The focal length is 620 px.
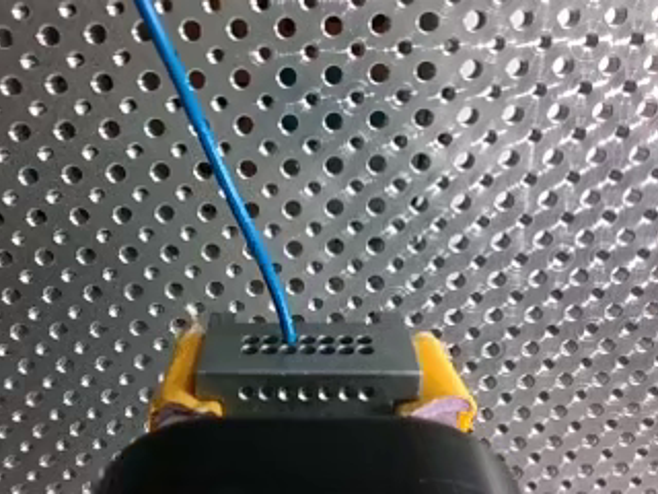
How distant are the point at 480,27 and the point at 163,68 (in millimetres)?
137

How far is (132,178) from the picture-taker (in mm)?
285

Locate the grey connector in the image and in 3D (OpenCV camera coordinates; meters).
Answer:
(307, 357), at (-0.004, 0.021, 0.115)

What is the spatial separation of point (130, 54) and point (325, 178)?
101mm

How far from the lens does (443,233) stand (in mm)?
303

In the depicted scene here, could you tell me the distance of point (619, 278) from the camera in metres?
0.318

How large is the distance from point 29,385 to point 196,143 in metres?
0.160

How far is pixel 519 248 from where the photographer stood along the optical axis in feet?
1.010

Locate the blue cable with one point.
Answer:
(210,155)

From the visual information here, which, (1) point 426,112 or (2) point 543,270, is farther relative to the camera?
(2) point 543,270

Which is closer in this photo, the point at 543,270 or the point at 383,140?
the point at 383,140

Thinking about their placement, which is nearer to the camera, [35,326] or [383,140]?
[383,140]

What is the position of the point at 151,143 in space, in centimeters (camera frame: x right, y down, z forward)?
(-8.1, -4.7, 28.0)

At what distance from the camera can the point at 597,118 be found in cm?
28.9

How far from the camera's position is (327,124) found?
28.5 centimetres

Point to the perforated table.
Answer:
[527,206]

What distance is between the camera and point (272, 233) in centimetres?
30.2

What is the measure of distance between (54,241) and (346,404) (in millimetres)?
226

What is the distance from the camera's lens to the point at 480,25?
273 millimetres

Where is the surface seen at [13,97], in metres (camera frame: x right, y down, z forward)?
(-0.139, -0.066, 0.270)
